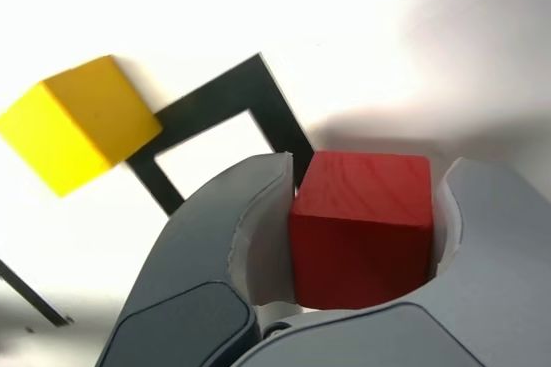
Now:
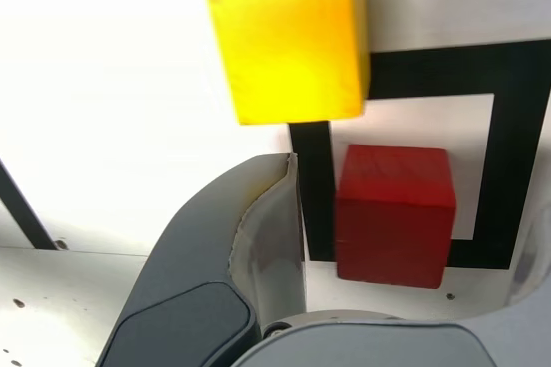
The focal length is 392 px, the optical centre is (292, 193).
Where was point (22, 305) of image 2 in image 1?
out of view
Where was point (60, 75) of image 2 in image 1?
[8, 195]
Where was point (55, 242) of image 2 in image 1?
[66, 319]
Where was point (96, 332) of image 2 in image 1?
out of view
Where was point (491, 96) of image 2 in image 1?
[248, 110]
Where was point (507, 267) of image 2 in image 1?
hidden
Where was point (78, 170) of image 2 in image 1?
[50, 258]
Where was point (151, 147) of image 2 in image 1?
[78, 226]
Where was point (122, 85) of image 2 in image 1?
[41, 189]
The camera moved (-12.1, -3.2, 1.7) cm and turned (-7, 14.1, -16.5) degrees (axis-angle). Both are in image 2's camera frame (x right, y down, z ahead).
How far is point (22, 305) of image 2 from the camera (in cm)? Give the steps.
Same point in image 1: out of view, so can't triangulate
Depth ≈ 31.0 cm
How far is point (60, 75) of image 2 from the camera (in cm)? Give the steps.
Same point in image 1: (8, 195)
Lens distortion: small
Corrected for the turn = (8, 195) rotated by (7, -14.1, 16.5) degrees = (-161, 21)
Shift in x = -161 - 60 = -221 px
Pixels from centre = -161 - 292 = -453 px
Depth = (focal length · move right - pixels from centre · move ahead) / shift = (392 · (-12.1) - (-453) · 1.7) / (-221) = (-4743.2 - (-770.1)) / (-221) = -3973.1 / (-221) = 18.0 cm
